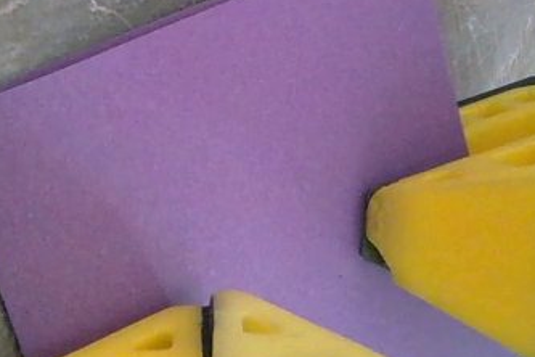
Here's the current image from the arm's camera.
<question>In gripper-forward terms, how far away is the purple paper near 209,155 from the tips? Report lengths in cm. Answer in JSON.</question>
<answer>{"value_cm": 1.2}</answer>
